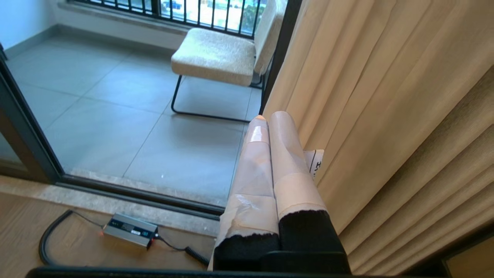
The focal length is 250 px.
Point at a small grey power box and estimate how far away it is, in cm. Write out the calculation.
Position in the image: (129, 229)
Opposite edges: (108, 222), (153, 237)
Apparent span = sqrt((153 - 108)^2 + (237 - 222)^2) = 47 px
Real span ≈ 21.6 cm
Distance = focal length * real span / apparent span = 250 * 21.6 / 47 = 114.9 cm
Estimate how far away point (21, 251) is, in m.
1.022
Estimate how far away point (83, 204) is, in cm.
118.4
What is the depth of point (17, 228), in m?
1.075
